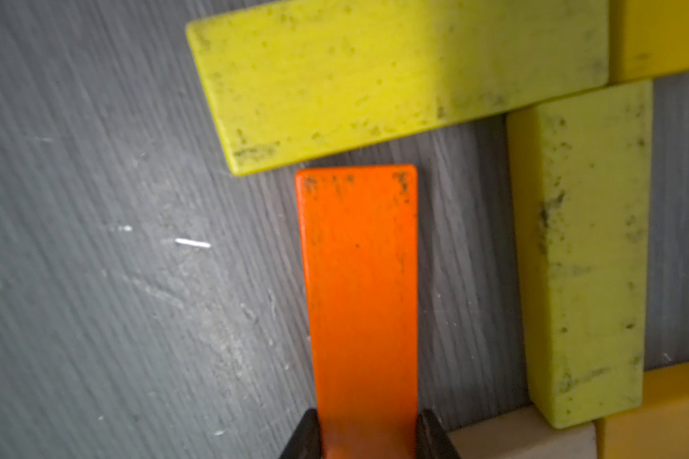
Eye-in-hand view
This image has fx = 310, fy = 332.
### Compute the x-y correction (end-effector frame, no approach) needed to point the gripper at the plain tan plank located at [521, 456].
4.4cm right and 0.9cm down.

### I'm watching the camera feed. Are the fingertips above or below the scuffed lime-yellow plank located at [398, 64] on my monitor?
Below.

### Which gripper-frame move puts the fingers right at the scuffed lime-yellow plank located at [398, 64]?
0.4cm right, 9.1cm up and 1.4cm forward.

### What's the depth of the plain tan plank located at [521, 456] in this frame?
Roughly 9.5cm.

